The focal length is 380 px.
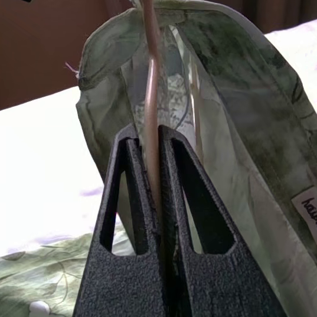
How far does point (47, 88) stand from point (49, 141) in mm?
946

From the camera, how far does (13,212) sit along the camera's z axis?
0.51 meters

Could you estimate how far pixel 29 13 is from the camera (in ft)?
4.28

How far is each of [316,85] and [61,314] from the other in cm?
53.7

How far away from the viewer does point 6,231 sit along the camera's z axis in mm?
485

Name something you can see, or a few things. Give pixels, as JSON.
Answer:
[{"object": "shirt", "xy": [261, 133]}]

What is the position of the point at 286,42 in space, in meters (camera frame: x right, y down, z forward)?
(0.257, -0.236, 0.793)

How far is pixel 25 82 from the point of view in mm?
1424

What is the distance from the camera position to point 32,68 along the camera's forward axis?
4.618 feet

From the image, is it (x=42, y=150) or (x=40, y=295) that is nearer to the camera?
(x=40, y=295)

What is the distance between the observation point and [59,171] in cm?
55.7

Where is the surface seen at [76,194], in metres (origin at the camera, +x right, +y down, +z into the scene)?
(-0.116, 0.050, 0.520)

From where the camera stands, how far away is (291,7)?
1.61 m

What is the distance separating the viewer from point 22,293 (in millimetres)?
388

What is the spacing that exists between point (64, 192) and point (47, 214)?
42 mm

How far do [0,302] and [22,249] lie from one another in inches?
3.08
